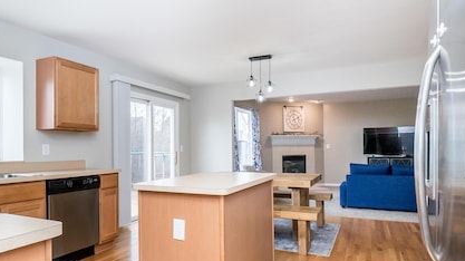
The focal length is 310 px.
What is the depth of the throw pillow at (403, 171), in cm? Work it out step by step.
Opposite edges: (391, 169), (413, 170)
Physical size ~ 37.8 cm
Size in pixels = sqrt((413 - 391)**2 + (170 - 169)**2) = 22 px
Depth = focal length * physical size / size in pixels = 310 * 37.8 / 22 = 532.6 cm
